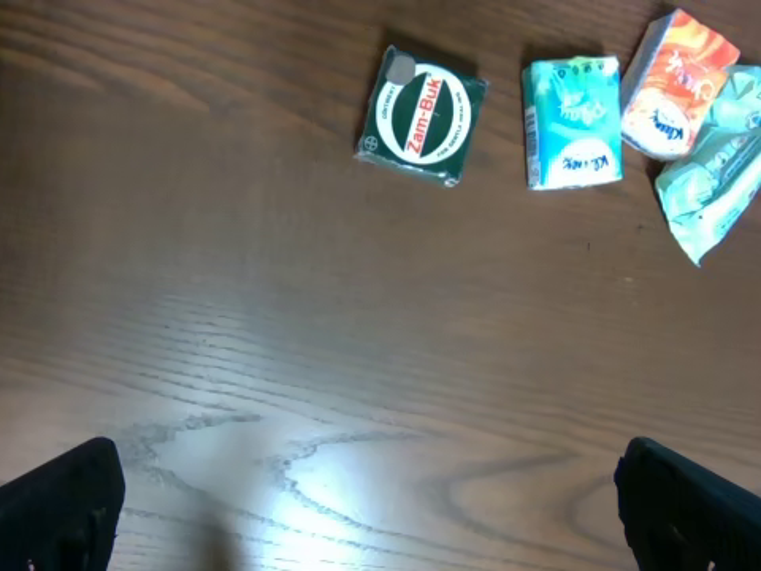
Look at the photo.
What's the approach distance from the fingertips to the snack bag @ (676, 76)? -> 258 millimeters
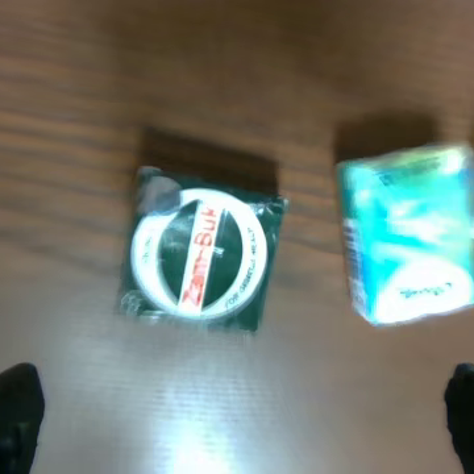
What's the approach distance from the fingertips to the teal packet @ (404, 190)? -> 103 millimeters
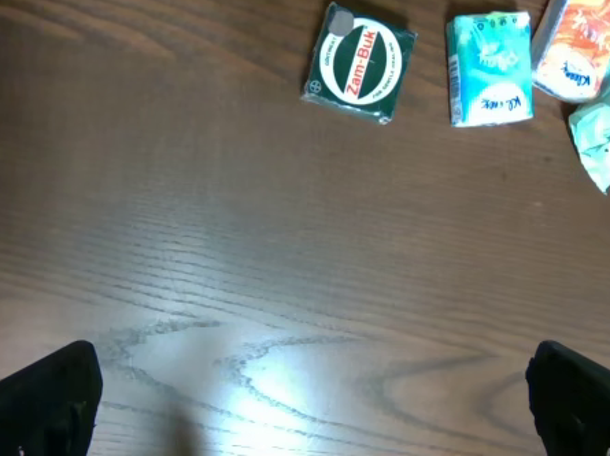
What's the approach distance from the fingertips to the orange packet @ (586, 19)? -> 262 millimeters
